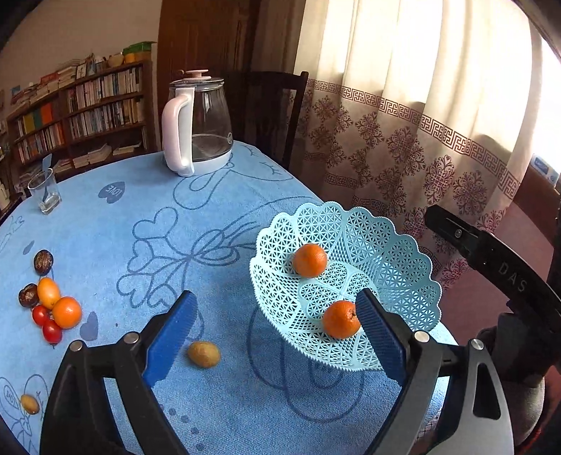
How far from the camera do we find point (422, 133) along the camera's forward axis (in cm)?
49.1

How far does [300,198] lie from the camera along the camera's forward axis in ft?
1.221

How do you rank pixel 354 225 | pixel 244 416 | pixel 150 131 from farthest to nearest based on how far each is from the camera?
1. pixel 150 131
2. pixel 354 225
3. pixel 244 416

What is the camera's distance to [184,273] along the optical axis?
234 mm

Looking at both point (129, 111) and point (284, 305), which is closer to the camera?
point (284, 305)

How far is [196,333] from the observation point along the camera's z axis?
18.5 cm

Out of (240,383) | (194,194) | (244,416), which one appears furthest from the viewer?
(194,194)

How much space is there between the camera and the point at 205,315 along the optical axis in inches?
7.91

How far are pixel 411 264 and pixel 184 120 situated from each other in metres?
0.405

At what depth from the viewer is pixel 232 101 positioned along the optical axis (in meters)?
1.685

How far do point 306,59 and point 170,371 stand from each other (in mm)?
1334

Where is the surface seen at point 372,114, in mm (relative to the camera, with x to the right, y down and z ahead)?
(364, -446, 727)

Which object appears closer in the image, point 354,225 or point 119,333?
point 119,333

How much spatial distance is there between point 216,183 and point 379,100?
71.9 cm

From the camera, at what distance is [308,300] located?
23.1 centimetres

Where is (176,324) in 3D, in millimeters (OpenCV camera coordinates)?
(-47, 43, 84)

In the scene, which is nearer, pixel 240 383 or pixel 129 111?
pixel 240 383

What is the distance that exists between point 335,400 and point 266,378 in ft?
0.218

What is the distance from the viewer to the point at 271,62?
1.215m

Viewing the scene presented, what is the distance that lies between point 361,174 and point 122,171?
752 millimetres

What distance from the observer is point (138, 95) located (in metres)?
1.199

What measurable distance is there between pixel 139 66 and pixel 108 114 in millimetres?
455

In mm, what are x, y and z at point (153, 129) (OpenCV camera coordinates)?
(-1062, -837, 1496)
